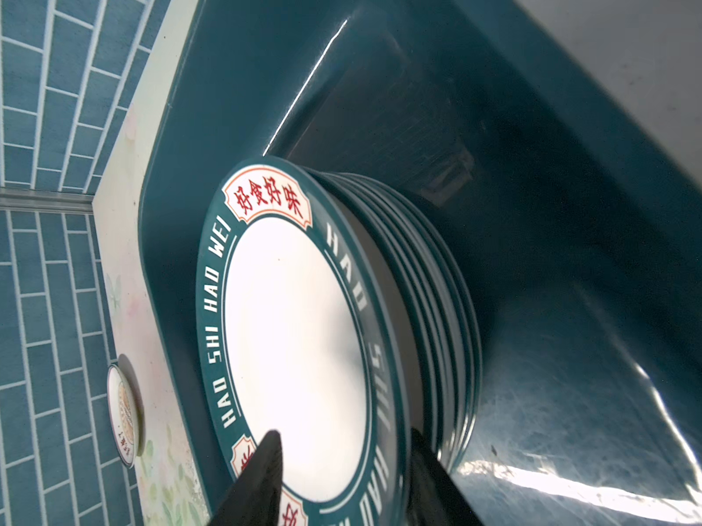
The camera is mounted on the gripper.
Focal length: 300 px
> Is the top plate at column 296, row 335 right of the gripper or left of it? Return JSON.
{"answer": "left"}
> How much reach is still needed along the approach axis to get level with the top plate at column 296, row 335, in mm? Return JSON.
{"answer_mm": 55}
